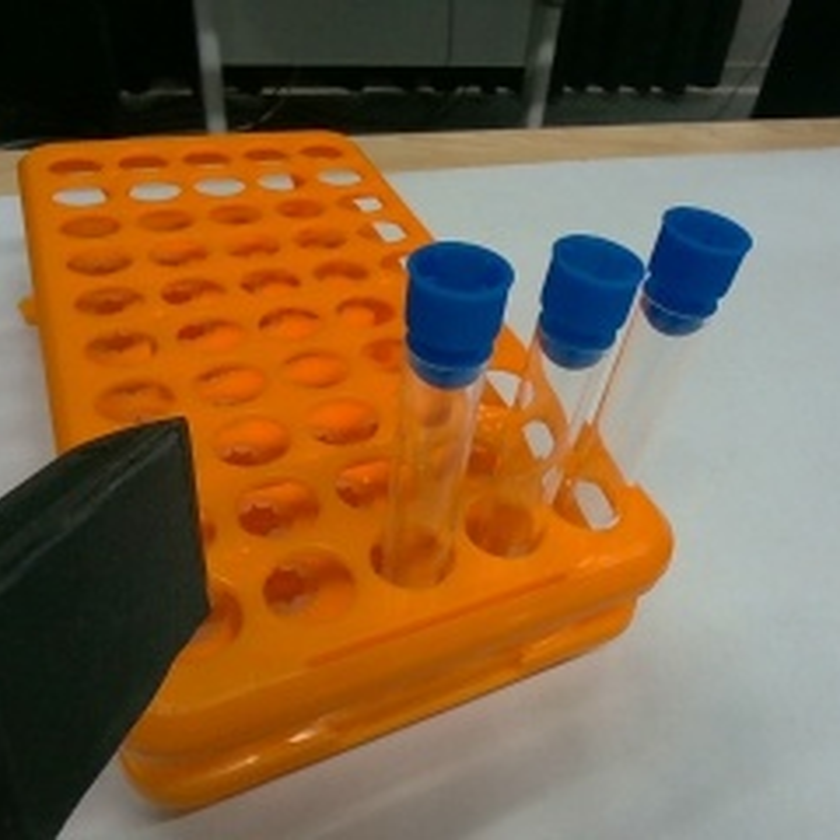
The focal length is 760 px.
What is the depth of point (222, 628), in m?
0.15
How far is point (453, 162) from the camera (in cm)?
48.3
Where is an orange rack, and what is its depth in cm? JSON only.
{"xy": [218, 246], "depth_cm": 24.4}
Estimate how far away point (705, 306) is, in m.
0.14
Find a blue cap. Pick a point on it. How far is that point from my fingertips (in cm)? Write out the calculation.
Where the fingertips would meet: at (565, 471), depth ≈ 11.4 cm
Blue cap: at (460, 274), depth ≈ 11.8 cm
Ahead = object depth − fingertip depth = 11.8 − 11.4 = 0.4 cm
Right of the fingertips ≈ -1.6 cm
Down from the fingertips ≈ -3.0 cm
Straight-line distance = √(ahead² + right² + down²) = √(0.4² + (-1.6)² + (-3.0)²) = 3.4 cm
